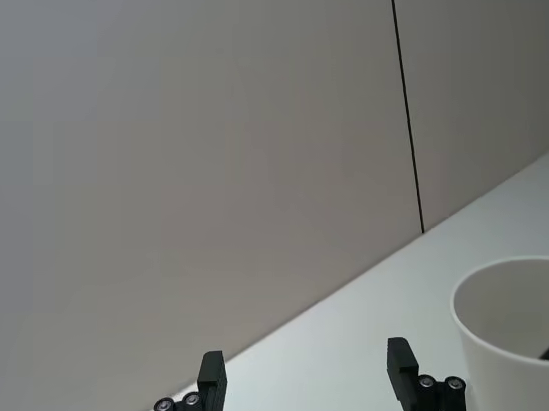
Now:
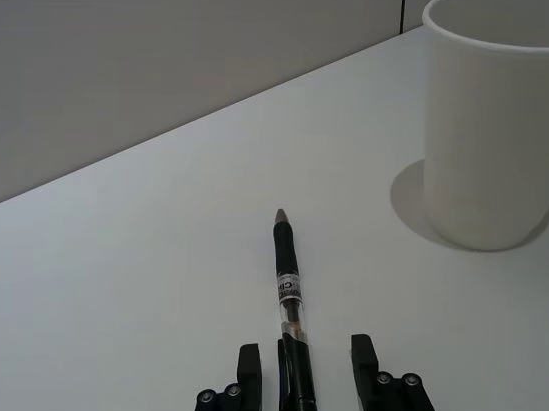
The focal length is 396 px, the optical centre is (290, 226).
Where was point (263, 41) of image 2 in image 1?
[308, 270]
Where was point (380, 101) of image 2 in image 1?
[418, 312]
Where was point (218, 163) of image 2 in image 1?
[282, 395]
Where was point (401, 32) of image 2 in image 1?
[423, 232]
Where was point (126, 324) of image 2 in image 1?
out of view
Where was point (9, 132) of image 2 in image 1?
[106, 387]
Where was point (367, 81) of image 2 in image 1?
[402, 291]
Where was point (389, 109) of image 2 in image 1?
[428, 321]
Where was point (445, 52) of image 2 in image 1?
[470, 346]
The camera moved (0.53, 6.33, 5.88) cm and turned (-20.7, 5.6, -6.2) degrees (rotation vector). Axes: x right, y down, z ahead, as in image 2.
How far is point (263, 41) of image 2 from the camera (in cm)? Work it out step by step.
Match in image 1: (308, 270)
Lens distortion: small
Corrected for the turn = (308, 270) rotated by (20.7, -5.6, 6.2) degrees = (272, 124)
Shift in y = 124 - 41 = 83 px
Pixels from centre = 124 - 226 = -102 px
Depth = (focal length × move down - pixels from centre × move ahead) / shift = (396 × 6.33 - (-102) × 5.88) / 83 = (2506.68 - (-599.76)) / 83 = 3106.44 / 83 = 37.4 cm
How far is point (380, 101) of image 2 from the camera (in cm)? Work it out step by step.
Match in image 1: (418, 312)
Lens distortion: small
Corrected for the turn = (418, 312) rotated by (20.7, -5.6, 6.2) degrees = (372, 178)
Shift in y = 178 - 101 = 77 px
Pixels from centre = 178 - 226 = -48 px
Depth = (focal length × move down - pixels from centre × move ahead) / shift = (396 × 6.33 - (-48) × 5.88) / 77 = (2506.68 - (-282.24)) / 77 = 2788.92 / 77 = 36.2 cm
